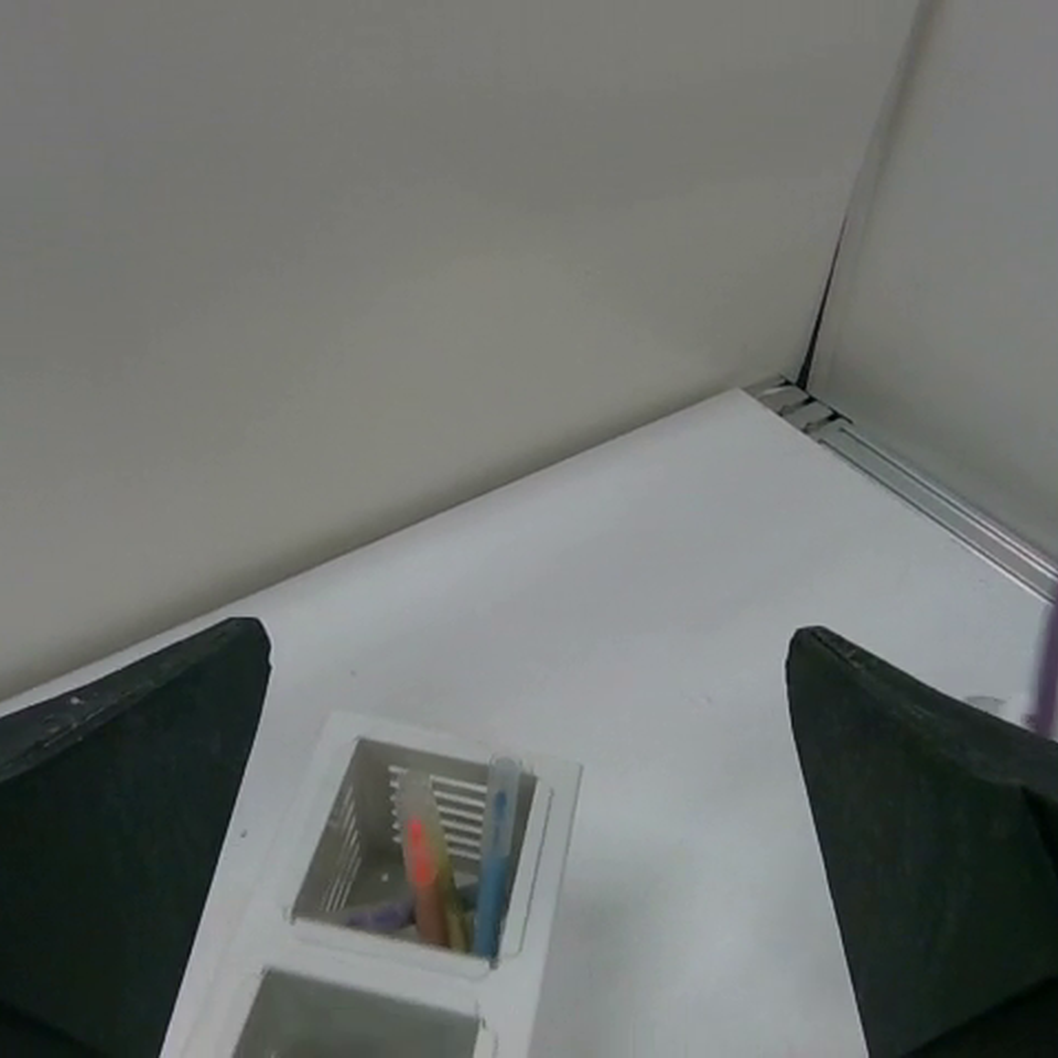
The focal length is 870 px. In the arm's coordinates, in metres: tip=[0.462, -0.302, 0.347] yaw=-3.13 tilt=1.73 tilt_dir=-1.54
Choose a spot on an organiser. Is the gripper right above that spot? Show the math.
Organiser: pixel (309, 981)
Going straight down, the gripper lands at: (481, 1036)
Gap right in the image: about -0.058 m
Gap up in the image: about 0.015 m
Image right, in the arm's axes = (cos(yaw), sin(yaw)) = (cos(-3.13), sin(-3.13)) = (-1.000, -0.012)
Image up, in the arm's axes = (-sin(yaw), cos(yaw)) = (0.012, -1.000)
Move = gap right * image right + gap up * image up = -0.058 * (-1.000, -0.012) + 0.015 * (0.012, -1.000) = (0.058, -0.014) m
New position = tip + move = (0.462, -0.302) + (0.058, -0.014) = (0.520, -0.316) m
Length of the move = sqrt(0.058^2 + (-0.014)^2) = 0.060 m
Lined up (within 0.02 m)? 0.060 >= 0.02, so no
